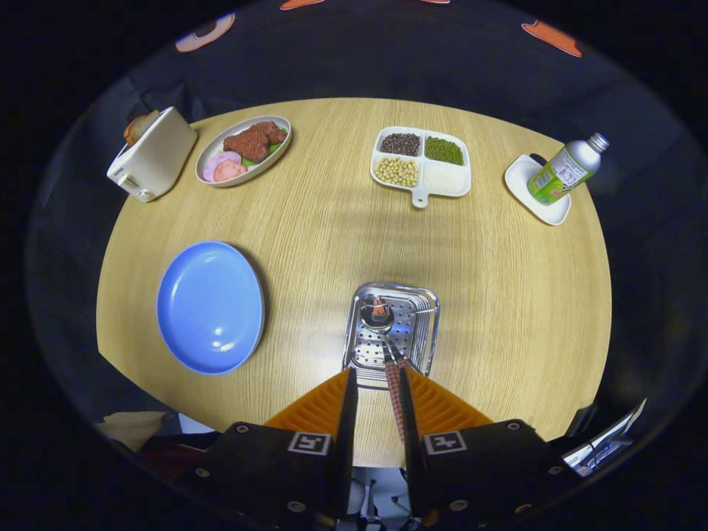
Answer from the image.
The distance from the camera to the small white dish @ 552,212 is 282 mm.
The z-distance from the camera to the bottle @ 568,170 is 194 mm.
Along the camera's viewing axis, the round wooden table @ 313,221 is 319 mm out.
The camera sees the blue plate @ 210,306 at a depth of 292 mm.
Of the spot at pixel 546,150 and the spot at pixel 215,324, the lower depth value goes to the spot at pixel 215,324.
